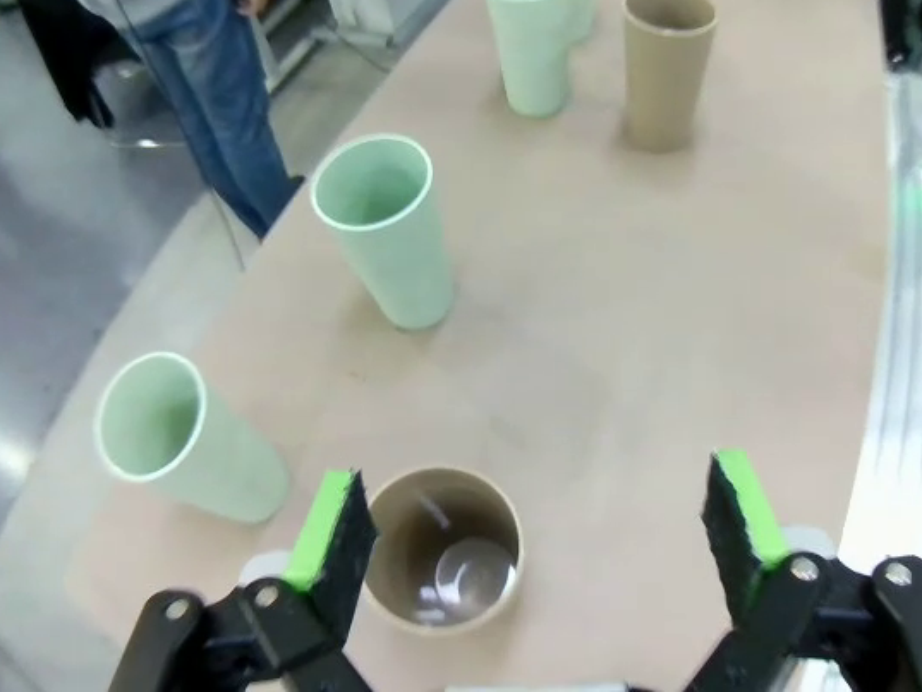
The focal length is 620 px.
Claim one: the tan-brown cup at (665, 98) sits left of the mint cup at (375, 184). Claim two: the tan-brown cup at (665, 98) sits right of the mint cup at (375, 184). Which claim is false, the first claim or the second claim?
(1) the first claim
(2) the second claim
Answer: 1
If the gripper were directly over the tan-brown cup at (665, 98) but should be over the mint cup at (375, 184), which way should it shift to correct the error, right or left?
(1) right
(2) left
Answer: 2
